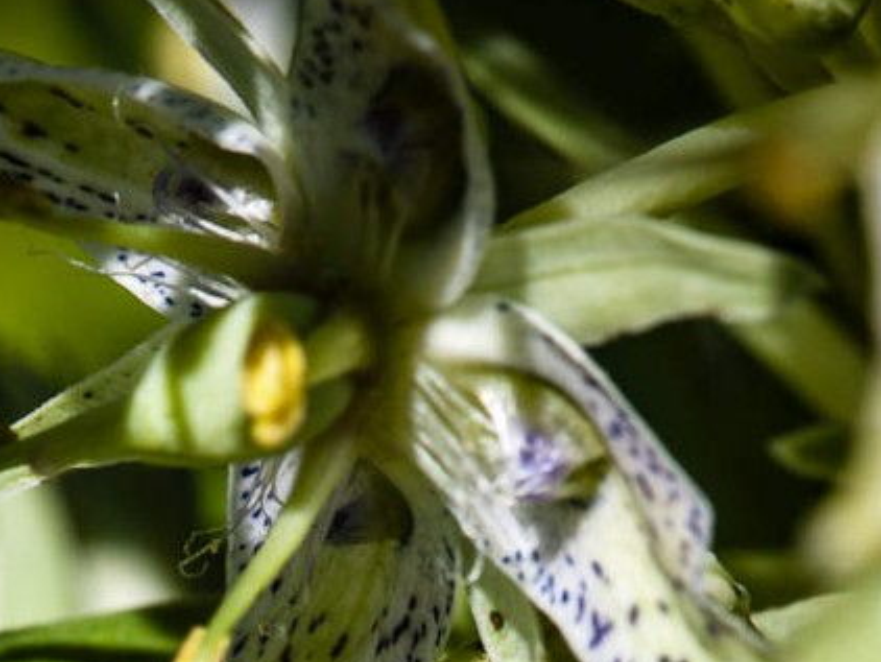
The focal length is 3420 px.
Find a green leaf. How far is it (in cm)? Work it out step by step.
Pixel: (637, 276)
Edges: (483, 268), (817, 280)
Size in the image = sqrt((817 - 483)^2 + (280 - 268)^2) = 334 px
Physical size ≈ 1.2 cm
Depth = focal length * physical size / size in the image = 3420 * 1.2 / 334 = 12.3 cm
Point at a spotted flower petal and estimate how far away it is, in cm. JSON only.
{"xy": [94, 153], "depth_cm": 13.5}
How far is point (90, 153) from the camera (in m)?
0.14
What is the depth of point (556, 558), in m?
0.12
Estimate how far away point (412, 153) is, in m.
0.13
